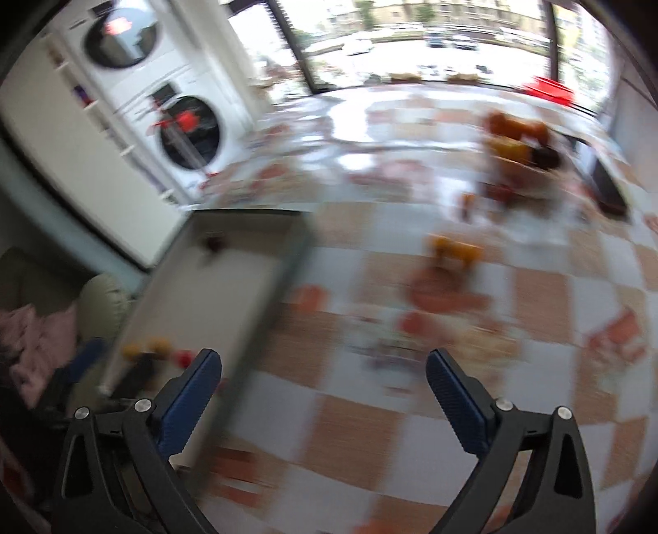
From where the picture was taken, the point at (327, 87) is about 1.409 m away.
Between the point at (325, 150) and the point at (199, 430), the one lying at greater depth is the point at (325, 150).
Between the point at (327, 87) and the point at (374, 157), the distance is 1.648 m.
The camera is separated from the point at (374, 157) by 0.292 m.
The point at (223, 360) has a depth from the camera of 0.213 m.
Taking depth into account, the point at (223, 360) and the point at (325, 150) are 0.307 m apart.
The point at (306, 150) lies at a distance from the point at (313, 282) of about 0.242 m.
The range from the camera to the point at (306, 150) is 0.355 m.
